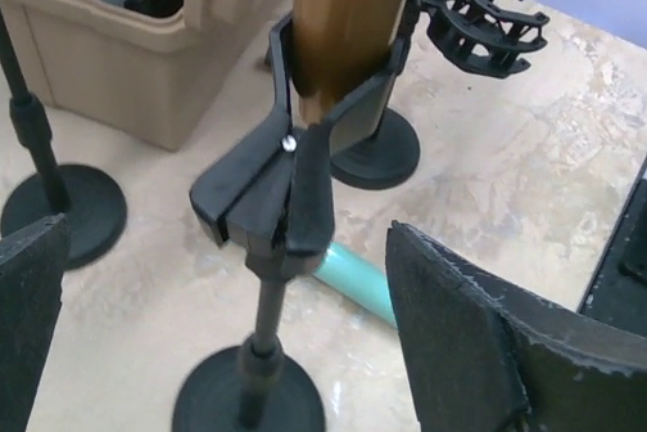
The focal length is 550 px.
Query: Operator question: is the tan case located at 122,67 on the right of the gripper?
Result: Nope
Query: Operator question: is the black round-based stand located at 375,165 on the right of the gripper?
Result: Yep
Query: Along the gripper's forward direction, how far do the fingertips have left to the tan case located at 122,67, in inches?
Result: 11.2
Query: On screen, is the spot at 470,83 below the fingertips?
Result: Nope
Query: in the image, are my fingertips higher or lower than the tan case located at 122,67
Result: Lower
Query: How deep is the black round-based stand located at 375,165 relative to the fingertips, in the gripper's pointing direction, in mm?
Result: 266
